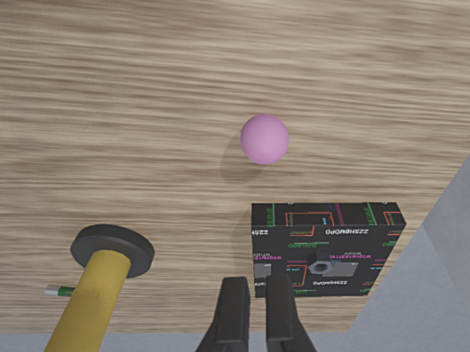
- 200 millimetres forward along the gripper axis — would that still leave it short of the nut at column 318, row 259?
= no
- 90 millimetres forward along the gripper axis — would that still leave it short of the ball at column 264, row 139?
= yes
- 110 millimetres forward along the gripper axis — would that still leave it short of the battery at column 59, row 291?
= yes
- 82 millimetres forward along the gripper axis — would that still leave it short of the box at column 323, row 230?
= yes
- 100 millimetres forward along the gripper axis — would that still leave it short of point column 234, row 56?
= yes
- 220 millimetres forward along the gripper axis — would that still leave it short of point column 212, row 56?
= no
